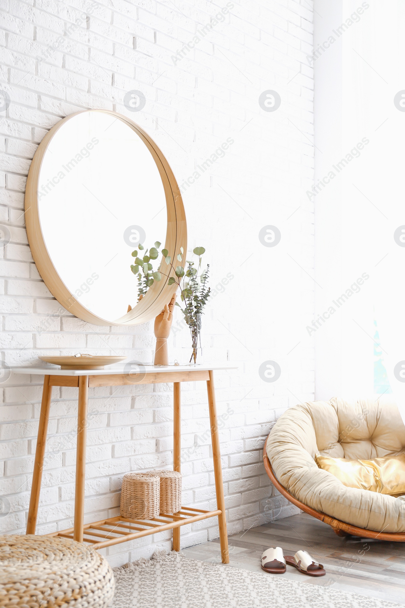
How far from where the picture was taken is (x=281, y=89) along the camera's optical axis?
129 inches

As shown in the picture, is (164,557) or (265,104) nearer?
(164,557)

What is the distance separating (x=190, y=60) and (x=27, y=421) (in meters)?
1.75

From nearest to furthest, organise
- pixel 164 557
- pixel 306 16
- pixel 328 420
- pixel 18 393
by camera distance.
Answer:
1. pixel 18 393
2. pixel 164 557
3. pixel 328 420
4. pixel 306 16

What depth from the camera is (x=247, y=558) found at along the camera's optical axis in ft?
7.63

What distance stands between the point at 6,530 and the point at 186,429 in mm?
925

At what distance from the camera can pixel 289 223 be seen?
3297mm

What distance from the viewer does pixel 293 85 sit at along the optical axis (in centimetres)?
337

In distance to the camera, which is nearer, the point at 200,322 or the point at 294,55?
the point at 200,322

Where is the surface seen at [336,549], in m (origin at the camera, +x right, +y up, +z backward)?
(0.57, -1.04, -2.44)

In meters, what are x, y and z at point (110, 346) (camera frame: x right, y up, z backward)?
(-0.35, -0.16, -2.21)

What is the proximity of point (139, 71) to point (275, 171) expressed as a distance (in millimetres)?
1074

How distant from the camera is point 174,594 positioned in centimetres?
192

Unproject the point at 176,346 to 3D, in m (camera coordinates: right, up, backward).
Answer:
(-0.11, -0.18, -2.50)

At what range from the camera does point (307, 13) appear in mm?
3510

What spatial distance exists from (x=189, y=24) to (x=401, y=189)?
1341 mm

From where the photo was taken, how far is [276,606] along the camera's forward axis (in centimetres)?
184

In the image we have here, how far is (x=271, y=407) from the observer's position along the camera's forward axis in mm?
3057

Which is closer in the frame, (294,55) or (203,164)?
(203,164)

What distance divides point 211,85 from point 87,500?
193 centimetres

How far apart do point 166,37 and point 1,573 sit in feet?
7.13

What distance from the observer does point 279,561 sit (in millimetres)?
2170

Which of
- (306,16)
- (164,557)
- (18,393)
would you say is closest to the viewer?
(18,393)
